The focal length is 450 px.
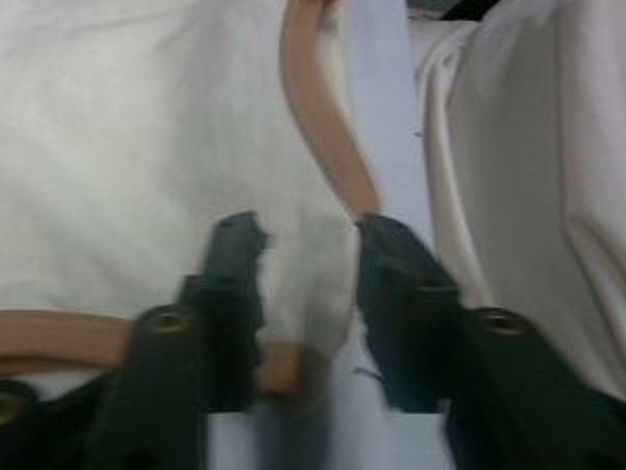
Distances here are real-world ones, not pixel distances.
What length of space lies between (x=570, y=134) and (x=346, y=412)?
0.127m

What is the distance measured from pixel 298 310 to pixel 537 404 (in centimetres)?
5.9

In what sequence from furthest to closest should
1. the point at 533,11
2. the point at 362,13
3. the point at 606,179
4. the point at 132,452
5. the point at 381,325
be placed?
the point at 533,11, the point at 362,13, the point at 606,179, the point at 381,325, the point at 132,452

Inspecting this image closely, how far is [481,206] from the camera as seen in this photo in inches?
7.42

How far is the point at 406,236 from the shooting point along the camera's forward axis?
0.099m

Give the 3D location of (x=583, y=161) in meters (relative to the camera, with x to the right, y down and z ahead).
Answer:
(0.090, -0.025, 0.160)

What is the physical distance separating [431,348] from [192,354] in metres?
0.042

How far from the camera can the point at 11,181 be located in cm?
13.1

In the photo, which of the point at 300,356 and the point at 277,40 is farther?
the point at 277,40

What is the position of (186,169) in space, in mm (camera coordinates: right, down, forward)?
(-42, -21, 144)

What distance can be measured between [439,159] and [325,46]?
0.070m

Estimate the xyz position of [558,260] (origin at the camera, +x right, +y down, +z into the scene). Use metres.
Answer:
(0.079, 0.009, 0.156)

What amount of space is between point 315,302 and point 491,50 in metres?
0.190

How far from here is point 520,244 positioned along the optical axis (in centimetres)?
16.9

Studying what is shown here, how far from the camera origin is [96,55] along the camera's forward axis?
0.539 feet

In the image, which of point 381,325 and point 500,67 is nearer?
point 381,325

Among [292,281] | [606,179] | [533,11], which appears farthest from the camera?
[533,11]

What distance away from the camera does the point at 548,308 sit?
0.155m

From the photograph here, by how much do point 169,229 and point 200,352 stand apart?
0.075 m

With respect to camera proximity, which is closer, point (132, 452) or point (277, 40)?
point (132, 452)

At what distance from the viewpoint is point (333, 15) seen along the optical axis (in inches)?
7.86

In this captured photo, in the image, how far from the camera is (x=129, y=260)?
0.125 meters

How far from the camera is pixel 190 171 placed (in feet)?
0.472
